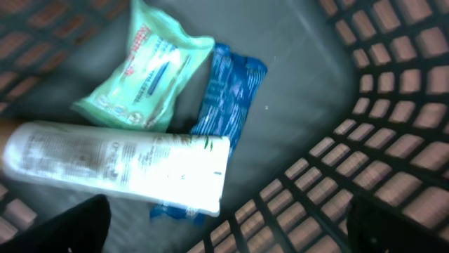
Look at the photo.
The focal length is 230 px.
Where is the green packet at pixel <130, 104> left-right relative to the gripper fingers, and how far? 88 millimeters to the left
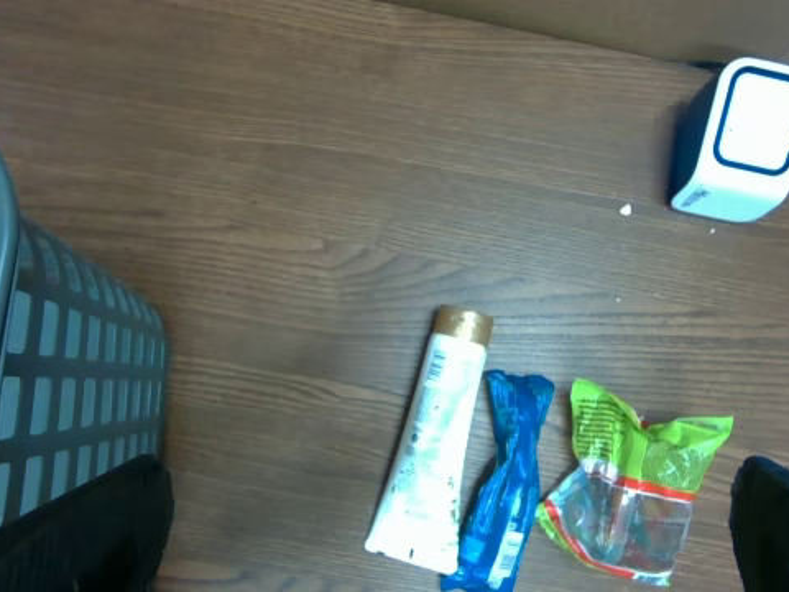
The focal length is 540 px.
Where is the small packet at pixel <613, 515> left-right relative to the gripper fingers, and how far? 135 millimeters to the right
